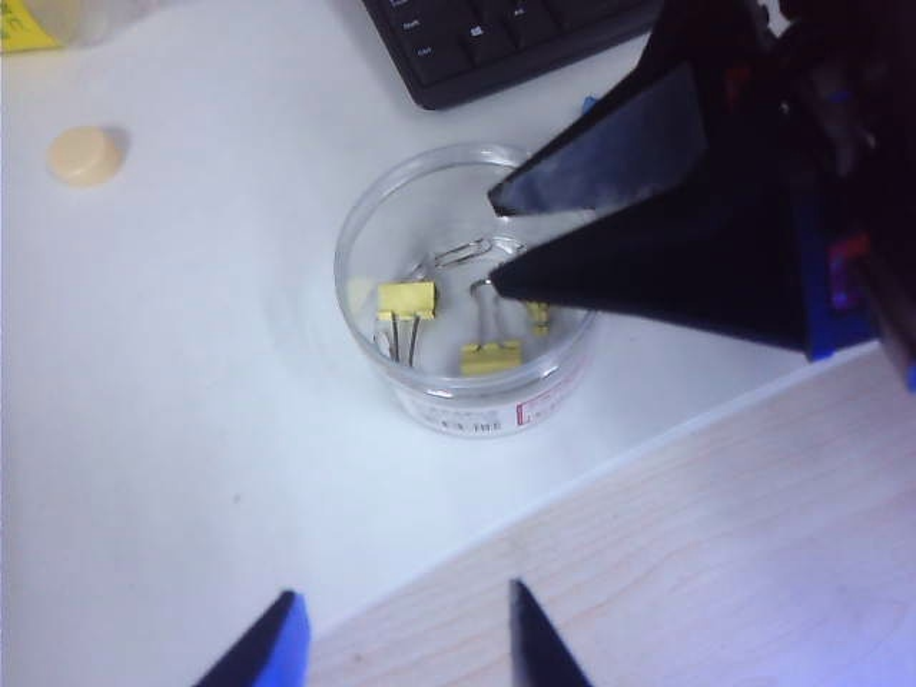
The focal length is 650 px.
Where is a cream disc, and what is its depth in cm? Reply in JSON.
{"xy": [83, 153], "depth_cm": 33.5}
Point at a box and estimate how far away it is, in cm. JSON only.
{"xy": [355, 246], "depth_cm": 24.5}
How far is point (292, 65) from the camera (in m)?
0.363
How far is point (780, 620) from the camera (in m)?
0.288
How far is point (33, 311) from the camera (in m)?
0.315
